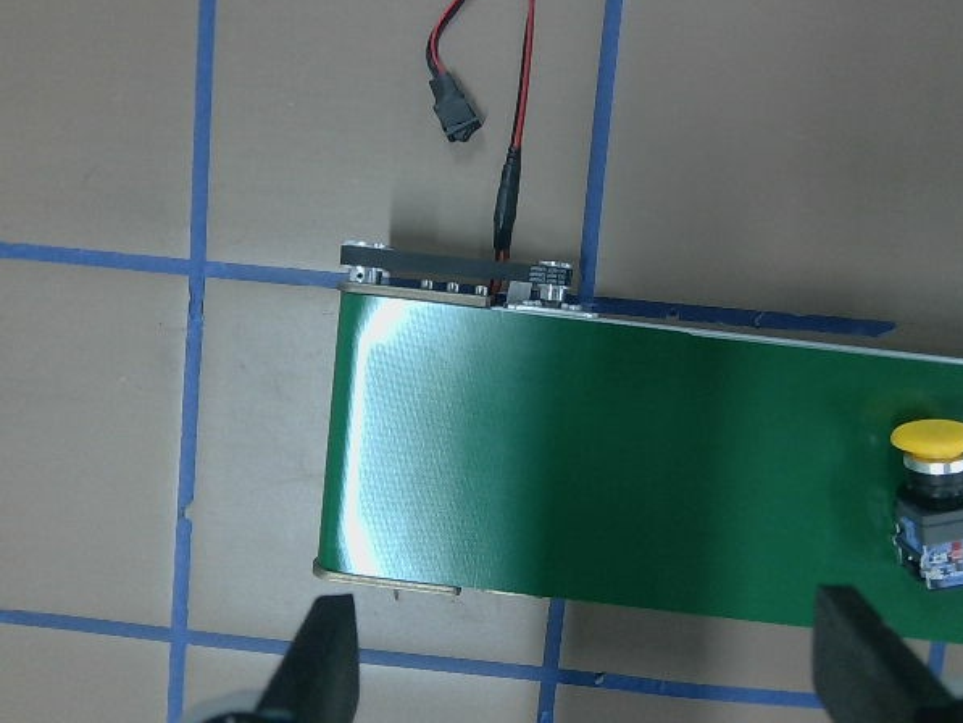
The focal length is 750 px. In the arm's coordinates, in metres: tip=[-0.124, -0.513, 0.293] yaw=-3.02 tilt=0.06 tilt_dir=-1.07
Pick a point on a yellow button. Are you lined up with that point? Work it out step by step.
Yellow button: pixel (926, 439)
Going straight down, the gripper lands at: (558, 424)
Error right in the picture ≈ 0.182 m
Error up in the picture ≈ -0.008 m
Picture right, in the arm's axes = (cos(yaw), sin(yaw)) = (cos(-3.02), sin(-3.02)) = (-0.993, -0.121)
Picture up, in the arm's axes = (-sin(yaw), cos(yaw)) = (0.121, -0.993)
Move = error right × picture right + error up × picture up = 0.182 × (-0.993, -0.121) + (-0.008) × (0.121, -0.993) = (-0.182, -0.014) m
Target = tip + move = (-0.124, -0.513) + (-0.182, -0.014) = (-0.306, -0.527) m
Distance to move = √((-0.182)² + (-0.014)²) = 0.183 m
Lined up (within 0.02 m)? 0.183 ≥ 0.02, so no
